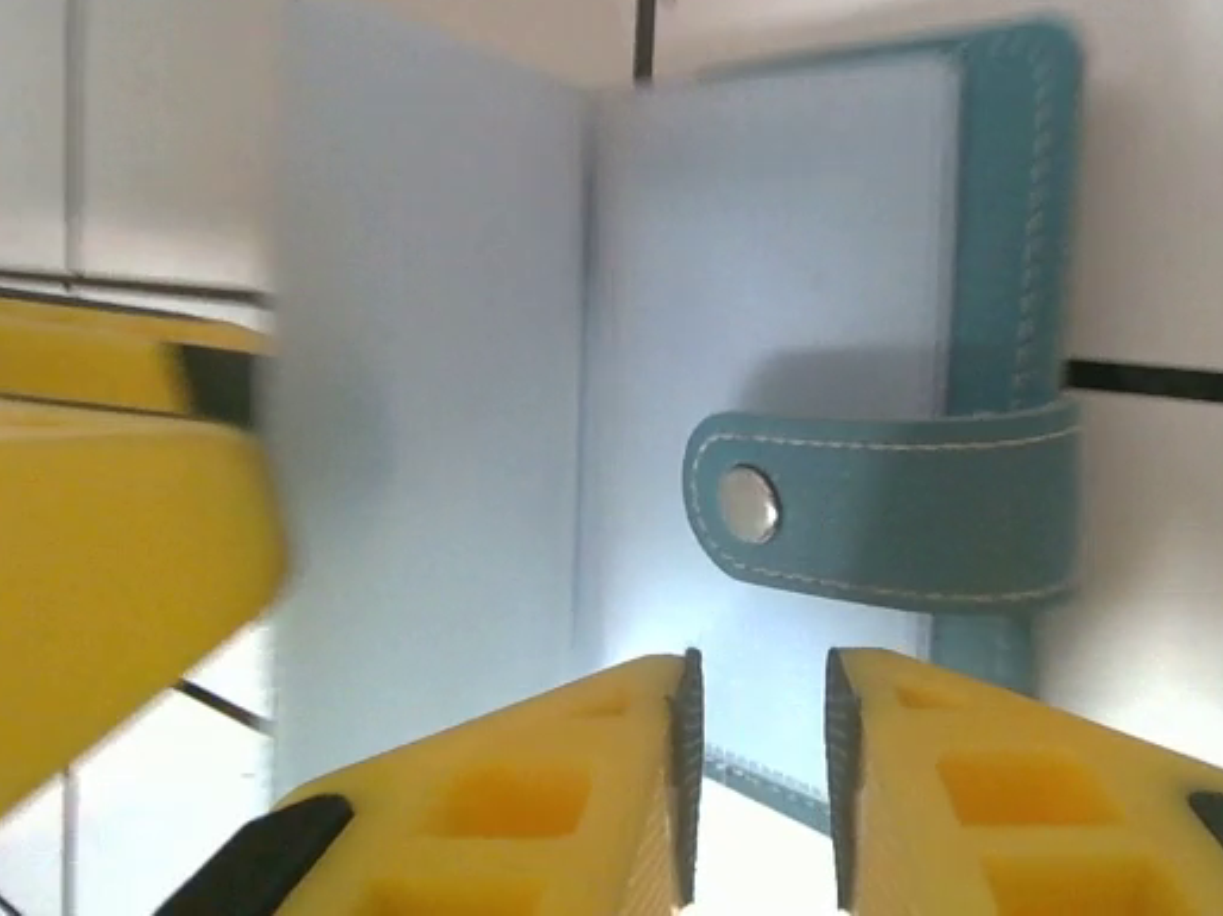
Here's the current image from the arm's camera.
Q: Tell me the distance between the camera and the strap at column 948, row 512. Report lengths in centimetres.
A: Approximately 10.2 cm.
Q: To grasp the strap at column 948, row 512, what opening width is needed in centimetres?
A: Approximately 2.1 cm.
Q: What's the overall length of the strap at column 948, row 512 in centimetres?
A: Approximately 4.7 cm.
